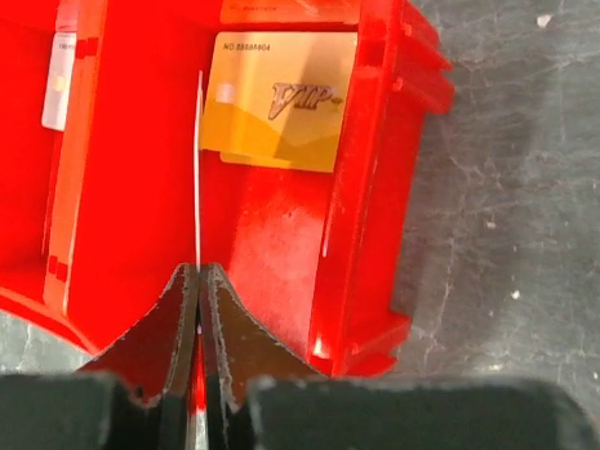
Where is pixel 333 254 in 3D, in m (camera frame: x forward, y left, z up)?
(0.165, -0.009, -0.009)

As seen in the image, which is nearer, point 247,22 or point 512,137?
point 512,137

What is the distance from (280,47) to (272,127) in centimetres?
3.4

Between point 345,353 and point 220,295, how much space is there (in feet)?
0.22

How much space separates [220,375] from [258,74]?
19.0 centimetres

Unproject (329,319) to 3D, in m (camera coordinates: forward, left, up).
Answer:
(0.166, -0.008, -0.027)

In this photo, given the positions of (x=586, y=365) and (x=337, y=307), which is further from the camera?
(x=586, y=365)

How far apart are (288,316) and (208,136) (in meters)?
0.09

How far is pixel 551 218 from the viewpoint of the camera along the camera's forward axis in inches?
8.22

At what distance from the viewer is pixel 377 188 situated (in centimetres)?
19.8

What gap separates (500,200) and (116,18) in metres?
0.16

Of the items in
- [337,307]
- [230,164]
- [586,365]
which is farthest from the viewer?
[230,164]

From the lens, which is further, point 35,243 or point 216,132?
point 35,243

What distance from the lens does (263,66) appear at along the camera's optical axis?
0.24 metres

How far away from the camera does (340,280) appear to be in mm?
164

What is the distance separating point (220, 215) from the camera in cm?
26.6

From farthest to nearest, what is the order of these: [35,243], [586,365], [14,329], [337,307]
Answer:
[14,329]
[35,243]
[586,365]
[337,307]

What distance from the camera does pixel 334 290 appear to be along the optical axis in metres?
0.17

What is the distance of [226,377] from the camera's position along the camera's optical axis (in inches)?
2.96

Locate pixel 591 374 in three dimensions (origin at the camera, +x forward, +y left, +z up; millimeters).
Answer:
(204, -95, -50)

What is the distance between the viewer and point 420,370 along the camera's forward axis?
0.23m

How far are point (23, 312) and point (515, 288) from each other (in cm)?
23.6

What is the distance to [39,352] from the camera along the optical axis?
339 millimetres
